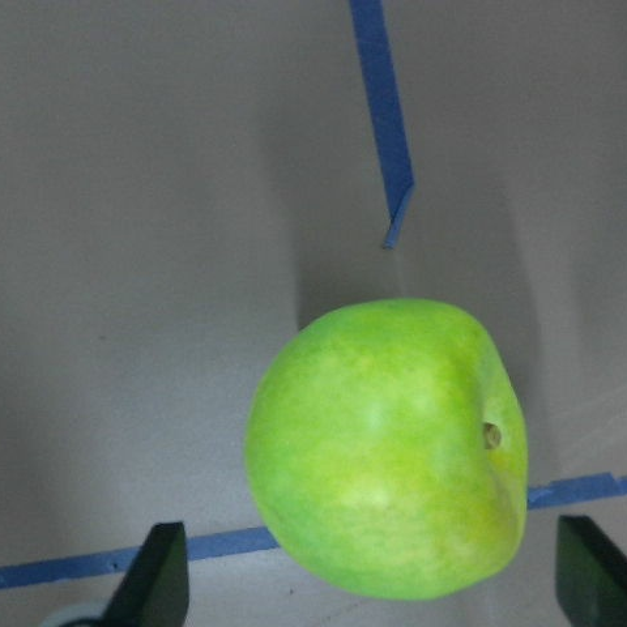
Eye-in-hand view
sideways and vertical correction to aim the gripper at the green apple? -> Right: 3 millimetres and up: 28 millimetres.
camera to the green apple distance pls -> 146 millimetres.
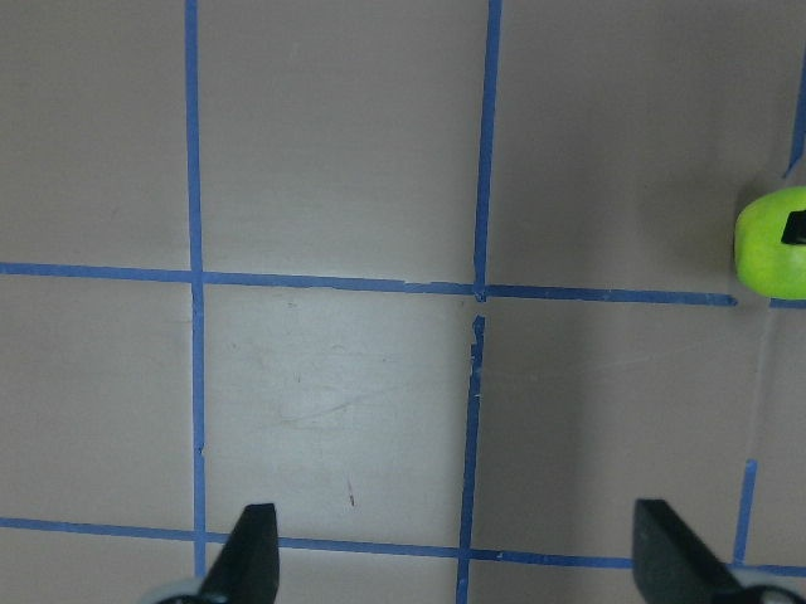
sideways and vertical correction to aim the gripper at the green apple? -> Right: 243 millimetres and up: 61 millimetres.
camera to the green apple distance pls -> 412 millimetres.
